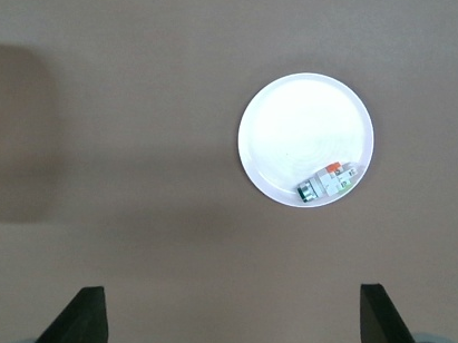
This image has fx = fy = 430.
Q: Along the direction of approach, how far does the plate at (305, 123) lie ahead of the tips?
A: around 43.9 cm
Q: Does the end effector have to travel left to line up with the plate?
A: no
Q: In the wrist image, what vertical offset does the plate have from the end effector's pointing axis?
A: 2.8 cm up
